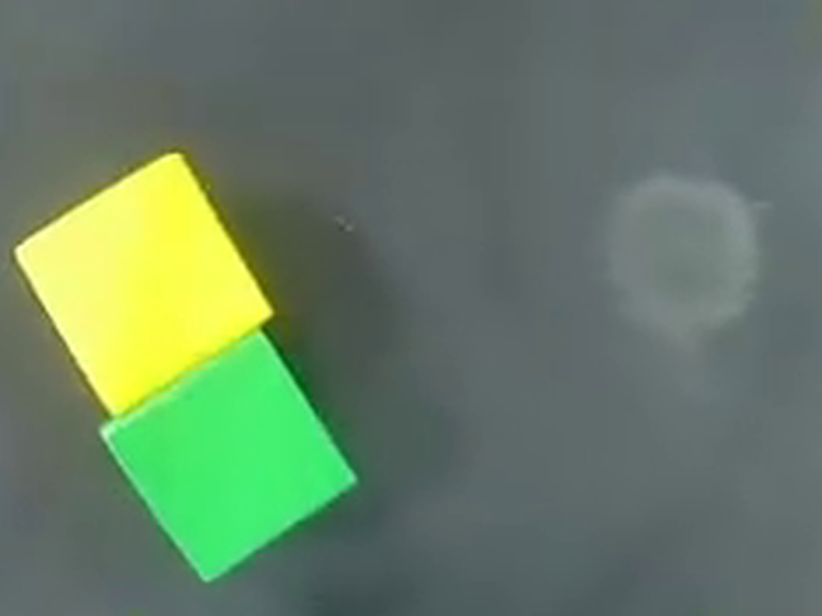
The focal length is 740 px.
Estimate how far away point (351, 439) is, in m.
0.143
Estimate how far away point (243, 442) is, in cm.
10.8
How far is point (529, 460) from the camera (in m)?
0.155
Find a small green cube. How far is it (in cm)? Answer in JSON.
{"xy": [225, 449], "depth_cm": 10.7}
